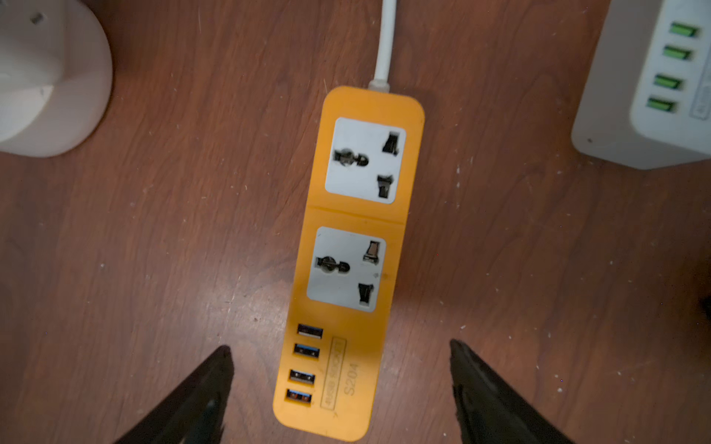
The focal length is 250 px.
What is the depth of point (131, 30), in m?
0.155
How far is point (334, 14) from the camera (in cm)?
14.7
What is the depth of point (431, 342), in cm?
15.1
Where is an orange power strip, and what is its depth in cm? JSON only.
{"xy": [348, 215], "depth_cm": 11.7}
